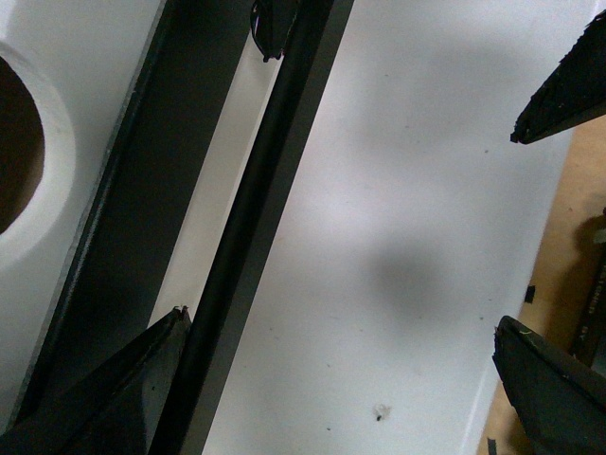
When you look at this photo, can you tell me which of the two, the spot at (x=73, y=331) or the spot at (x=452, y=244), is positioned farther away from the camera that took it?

the spot at (x=452, y=244)

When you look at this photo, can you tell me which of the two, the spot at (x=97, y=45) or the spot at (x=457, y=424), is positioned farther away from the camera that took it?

the spot at (x=457, y=424)

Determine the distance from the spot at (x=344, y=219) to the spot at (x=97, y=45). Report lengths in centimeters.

19.5 centimetres

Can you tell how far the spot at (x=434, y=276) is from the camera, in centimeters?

23.6 centimetres

